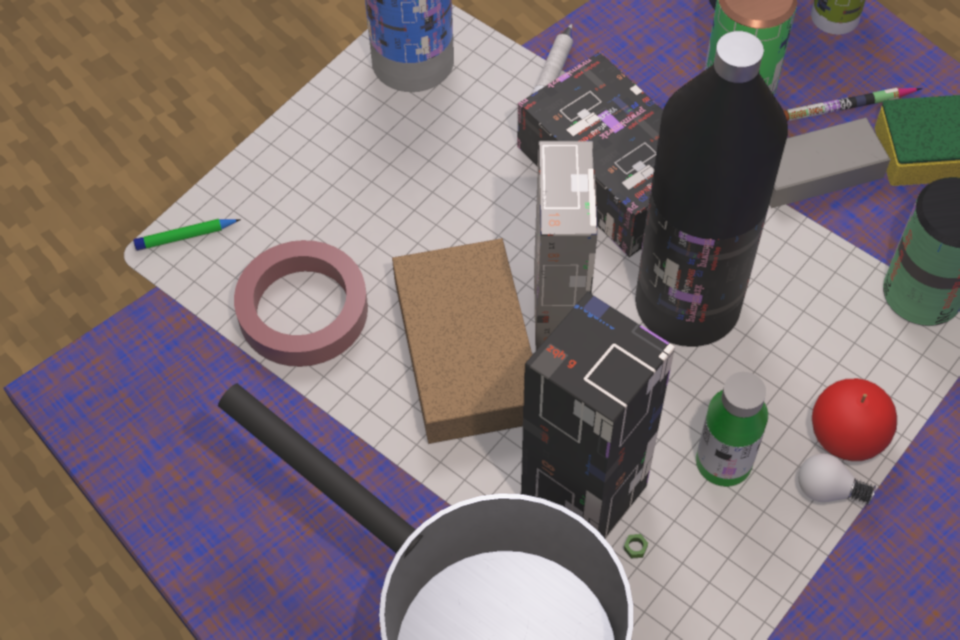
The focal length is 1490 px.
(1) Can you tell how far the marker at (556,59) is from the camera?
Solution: 1.4 metres.
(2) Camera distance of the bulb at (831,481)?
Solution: Around 1.1 metres.
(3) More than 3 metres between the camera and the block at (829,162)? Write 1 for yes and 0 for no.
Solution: 0
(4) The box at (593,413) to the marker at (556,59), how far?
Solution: 0.5 metres or so.
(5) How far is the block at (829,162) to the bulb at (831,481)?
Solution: My estimate is 0.3 metres.
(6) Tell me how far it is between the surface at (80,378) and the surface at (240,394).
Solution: approx 0.2 metres
